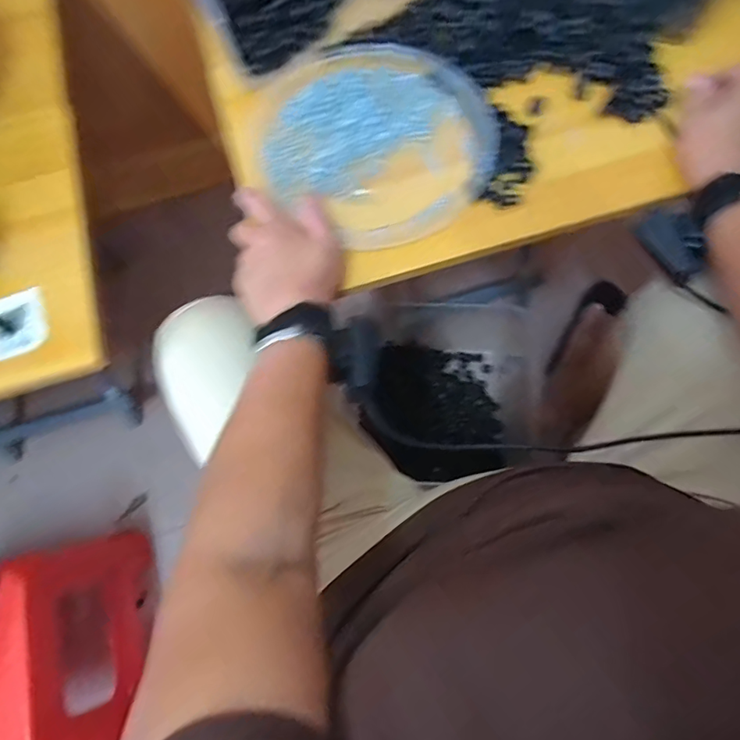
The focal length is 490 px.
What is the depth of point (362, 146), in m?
0.48
